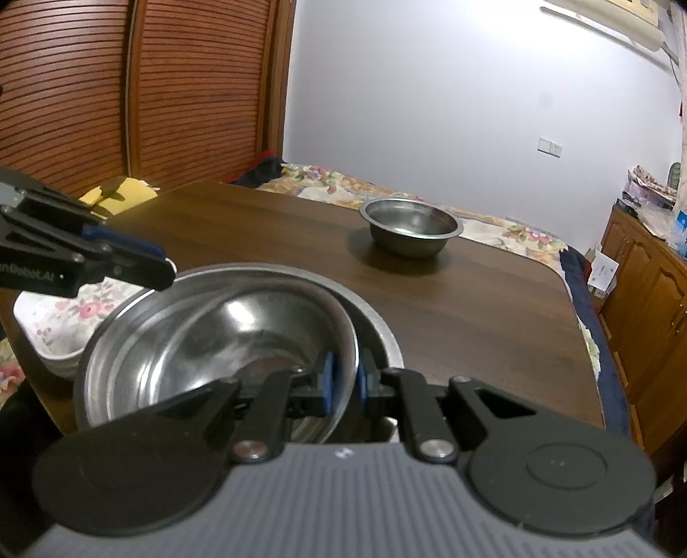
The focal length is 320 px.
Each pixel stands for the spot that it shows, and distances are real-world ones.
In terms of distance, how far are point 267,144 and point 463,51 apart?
1.337 m

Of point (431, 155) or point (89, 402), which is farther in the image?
point (431, 155)

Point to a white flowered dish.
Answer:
(56, 322)

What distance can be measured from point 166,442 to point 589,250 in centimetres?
224.2

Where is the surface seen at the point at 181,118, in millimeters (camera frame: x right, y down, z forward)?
(-567, -565, 867)

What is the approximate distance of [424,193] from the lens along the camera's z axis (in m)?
2.011

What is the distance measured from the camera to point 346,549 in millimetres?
34

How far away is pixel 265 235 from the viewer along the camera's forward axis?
0.379 meters

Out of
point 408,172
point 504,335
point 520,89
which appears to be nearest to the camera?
point 504,335

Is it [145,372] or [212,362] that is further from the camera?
[212,362]

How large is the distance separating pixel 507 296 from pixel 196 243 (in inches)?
14.31

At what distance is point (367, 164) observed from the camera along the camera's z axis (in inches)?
81.32

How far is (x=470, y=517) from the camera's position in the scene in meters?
0.038

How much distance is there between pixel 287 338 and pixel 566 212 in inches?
84.24

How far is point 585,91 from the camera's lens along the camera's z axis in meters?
1.238

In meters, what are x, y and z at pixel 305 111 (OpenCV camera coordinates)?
(-0.305, -1.245, 2.032)

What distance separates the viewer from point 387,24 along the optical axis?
4.970 feet

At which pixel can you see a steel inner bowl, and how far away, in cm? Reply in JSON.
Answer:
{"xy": [241, 339], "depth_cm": 18.1}

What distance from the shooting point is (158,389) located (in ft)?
0.480

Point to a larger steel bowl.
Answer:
(378, 331)

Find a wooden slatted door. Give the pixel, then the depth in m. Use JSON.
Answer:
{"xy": [133, 86], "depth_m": 0.633}
